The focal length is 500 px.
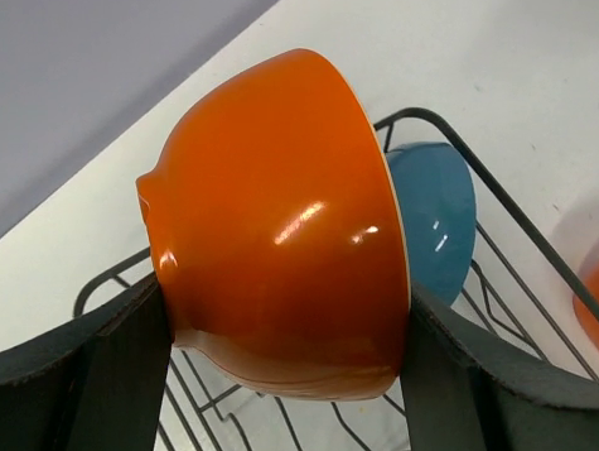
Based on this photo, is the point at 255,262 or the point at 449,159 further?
the point at 449,159

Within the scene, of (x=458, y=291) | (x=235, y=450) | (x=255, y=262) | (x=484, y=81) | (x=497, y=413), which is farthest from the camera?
(x=484, y=81)

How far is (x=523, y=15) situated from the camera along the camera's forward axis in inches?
19.42

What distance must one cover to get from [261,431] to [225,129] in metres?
0.279

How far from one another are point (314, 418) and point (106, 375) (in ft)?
0.930

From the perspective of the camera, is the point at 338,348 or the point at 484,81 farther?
the point at 484,81

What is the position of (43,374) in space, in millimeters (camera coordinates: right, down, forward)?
(-38, 22, 74)

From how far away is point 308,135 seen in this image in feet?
0.384

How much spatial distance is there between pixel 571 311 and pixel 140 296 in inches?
14.79

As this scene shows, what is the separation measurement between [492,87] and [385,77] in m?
0.102

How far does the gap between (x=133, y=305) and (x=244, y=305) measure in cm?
2.5

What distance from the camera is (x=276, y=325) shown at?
11.8 centimetres

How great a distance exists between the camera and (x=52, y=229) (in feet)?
1.299

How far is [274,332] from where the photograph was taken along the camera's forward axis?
119 mm

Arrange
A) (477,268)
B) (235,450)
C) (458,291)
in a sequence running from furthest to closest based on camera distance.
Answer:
(477,268)
(235,450)
(458,291)

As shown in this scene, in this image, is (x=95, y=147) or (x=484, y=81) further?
(x=484, y=81)

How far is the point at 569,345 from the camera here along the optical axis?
0.373 metres

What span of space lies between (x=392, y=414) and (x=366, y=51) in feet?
1.062

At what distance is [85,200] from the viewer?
0.406 meters

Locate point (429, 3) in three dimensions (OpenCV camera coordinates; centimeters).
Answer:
(13.1, -22.4, 49.3)

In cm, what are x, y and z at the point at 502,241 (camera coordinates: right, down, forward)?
(16.9, 1.4, 40.6)

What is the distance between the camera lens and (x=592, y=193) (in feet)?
1.399

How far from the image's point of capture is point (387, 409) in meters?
0.353
